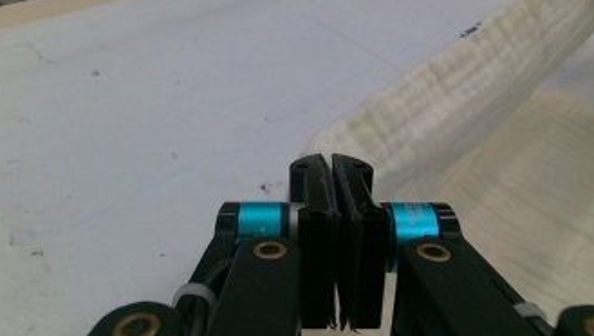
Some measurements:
### I'd like the distance from the camera to the spot at column 55, row 24. (Unit: millimetres) A rough figure will do.
About 311 millimetres

### Estimate depth: the spot at column 591, row 55. (Unit: millimetres) A rough figure will do.
About 384 millimetres

### Say the depth of the spot at column 322, row 74. (Unit: millimetres) A rough figure will do.
About 307 millimetres

### Between the spot at column 237, row 71 and the spot at column 441, row 201, which is at greater depth?
The spot at column 237, row 71

### How far does the camera sit from the spot at column 495, row 147, in millimetres? A rough figure will do.
About 272 millimetres

### depth of the spot at column 318, row 11
(Unit: millimetres) A rough figure will do.
About 379 millimetres

### Estimate the distance that separates the spot at column 591, row 55 and the spot at column 322, row 74. (Unit: millimetres) A rough figure will do.
About 280 millimetres

